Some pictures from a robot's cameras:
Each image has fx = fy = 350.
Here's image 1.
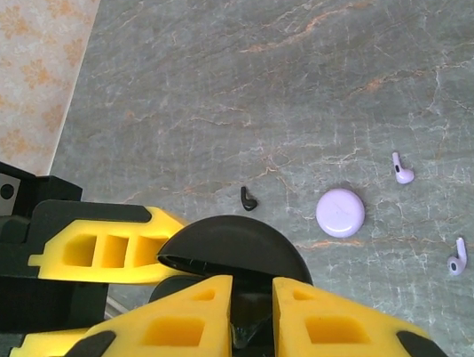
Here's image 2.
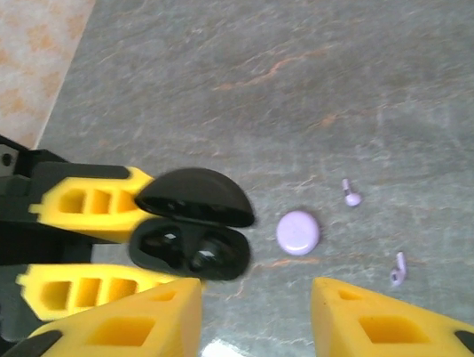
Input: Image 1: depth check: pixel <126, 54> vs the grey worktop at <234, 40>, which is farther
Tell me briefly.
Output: Looks like pixel <126, 54>.
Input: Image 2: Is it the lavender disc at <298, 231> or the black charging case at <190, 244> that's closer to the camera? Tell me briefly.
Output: The nearer one is the black charging case.
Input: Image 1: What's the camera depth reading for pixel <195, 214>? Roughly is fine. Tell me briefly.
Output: Estimated at 18 in.
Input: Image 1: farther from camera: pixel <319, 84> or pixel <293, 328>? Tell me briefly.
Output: My answer is pixel <319, 84>.
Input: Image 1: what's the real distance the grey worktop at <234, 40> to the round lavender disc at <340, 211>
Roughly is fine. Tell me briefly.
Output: It's about 11 in.
